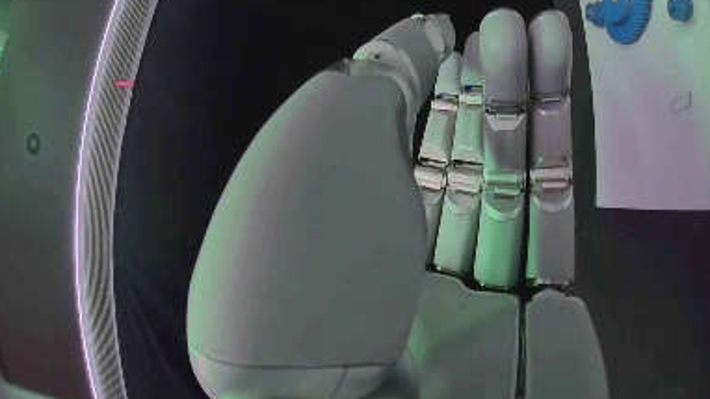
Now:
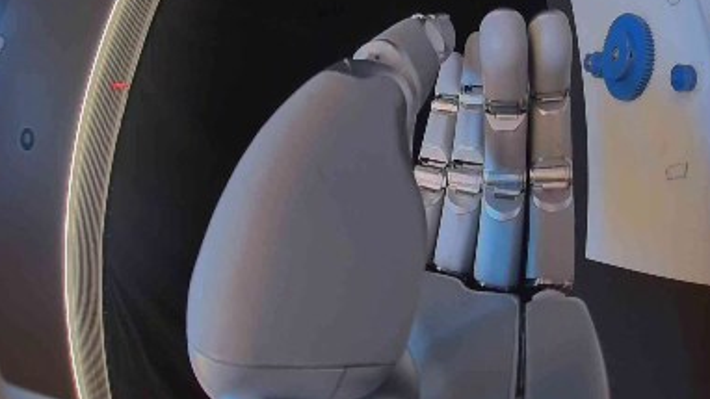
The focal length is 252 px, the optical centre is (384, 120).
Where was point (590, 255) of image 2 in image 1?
[600, 202]
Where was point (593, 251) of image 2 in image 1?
[604, 198]
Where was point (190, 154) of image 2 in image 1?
[197, 144]
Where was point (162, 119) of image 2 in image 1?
[168, 113]
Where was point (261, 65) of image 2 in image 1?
[265, 49]
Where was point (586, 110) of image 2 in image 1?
[590, 61]
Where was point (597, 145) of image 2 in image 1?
[602, 93]
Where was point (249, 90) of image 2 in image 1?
[254, 74]
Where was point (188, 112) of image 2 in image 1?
[194, 102]
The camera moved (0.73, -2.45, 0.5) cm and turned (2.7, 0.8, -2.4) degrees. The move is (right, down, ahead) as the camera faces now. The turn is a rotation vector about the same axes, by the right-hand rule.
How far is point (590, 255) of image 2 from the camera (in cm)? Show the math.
In image 1: (600, 202)
Lens distortion: too large to triangulate
Depth ≈ 19.2 cm
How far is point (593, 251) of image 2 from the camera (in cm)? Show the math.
In image 1: (604, 198)
Lens distortion: too large to triangulate
Depth ≈ 18.6 cm
